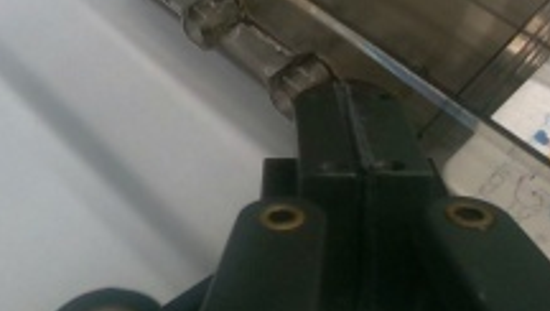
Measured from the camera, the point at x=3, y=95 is 204 mm away.
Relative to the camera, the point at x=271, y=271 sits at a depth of 64 mm.
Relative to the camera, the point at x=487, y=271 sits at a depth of 62 mm.
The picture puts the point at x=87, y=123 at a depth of 201 mm.
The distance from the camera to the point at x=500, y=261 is 64 mm.
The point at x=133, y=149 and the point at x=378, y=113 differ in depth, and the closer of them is the point at x=378, y=113.
